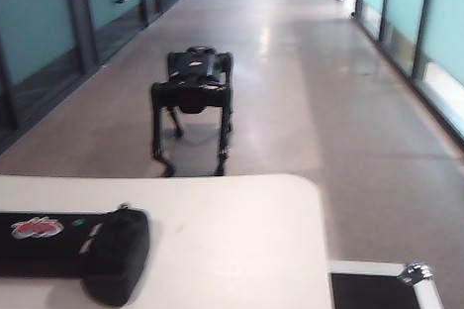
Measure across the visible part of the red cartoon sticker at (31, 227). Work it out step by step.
True size ≈ 4.8 cm
Edge pixels: (12, 228), (62, 226)
Size in the image = √((62 − 12)² + (228 − 226)²) = 50 px
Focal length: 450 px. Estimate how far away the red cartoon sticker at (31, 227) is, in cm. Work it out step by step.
Distance from the camera = focal length × true size ÷ size in the image = 450 × 4.8 ÷ 50 = 43.2 cm
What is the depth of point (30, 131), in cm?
239.1
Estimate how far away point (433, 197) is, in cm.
181.9
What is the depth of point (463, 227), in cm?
164.2
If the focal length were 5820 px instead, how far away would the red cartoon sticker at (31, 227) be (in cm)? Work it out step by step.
Distance from the camera = focal length × true size ÷ size in the image = 5820 × 4.8 ÷ 50 = 558.7 cm
